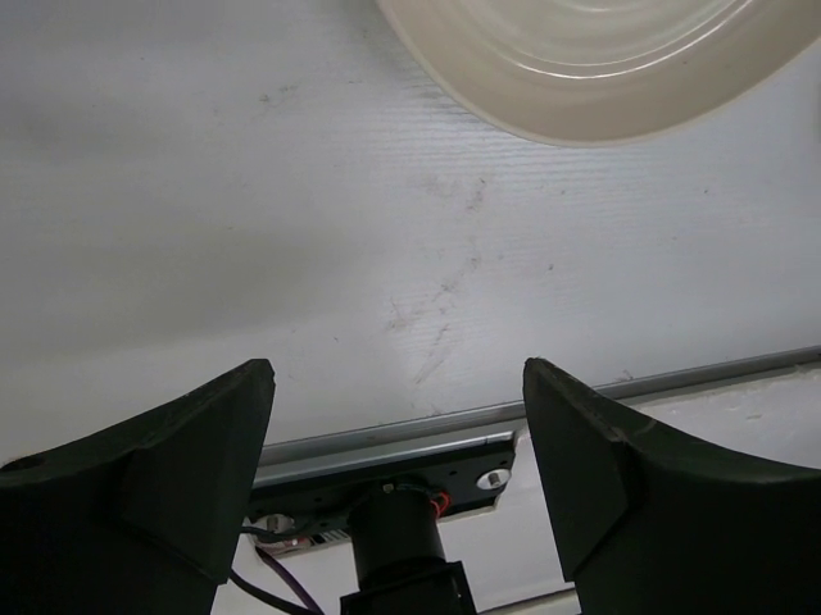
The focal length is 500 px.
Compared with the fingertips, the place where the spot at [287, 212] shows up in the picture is higher.
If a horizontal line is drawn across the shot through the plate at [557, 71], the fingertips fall below it.
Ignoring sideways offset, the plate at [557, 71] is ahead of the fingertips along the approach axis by 108 mm.
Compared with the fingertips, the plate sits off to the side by 60 mm to the right.
